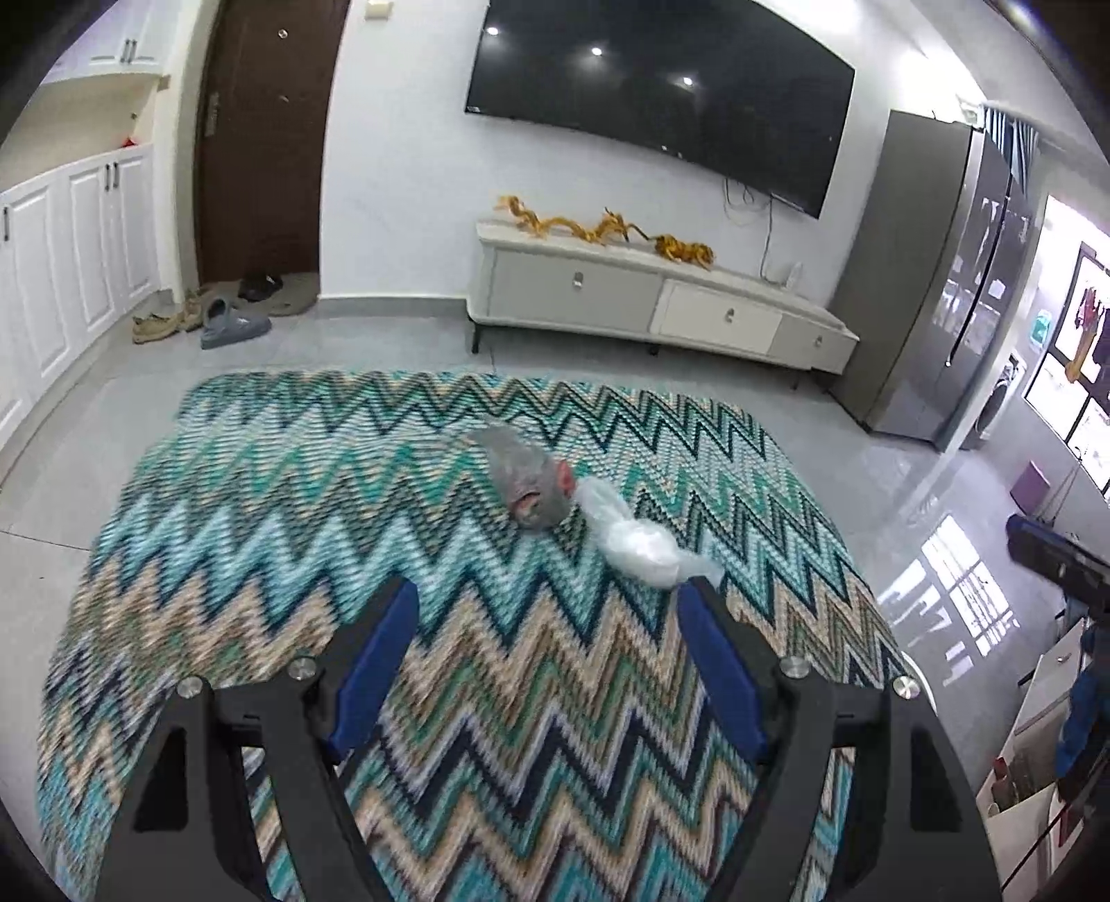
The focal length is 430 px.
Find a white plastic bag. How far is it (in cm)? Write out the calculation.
Pixel: (642, 549)
Edge pixels: (620, 571), (656, 523)
Size in the image = √((656 − 620)² + (571 − 523)²) = 60 px
Physical size ≈ 3.4 cm
Distance = focal length × physical size ÷ size in the image = 430 × 3.4 ÷ 60 = 24.4 cm
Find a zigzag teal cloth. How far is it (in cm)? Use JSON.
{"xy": [549, 753], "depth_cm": 16.5}
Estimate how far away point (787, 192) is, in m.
1.348
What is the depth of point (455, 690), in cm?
18.0
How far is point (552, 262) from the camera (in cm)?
124.6
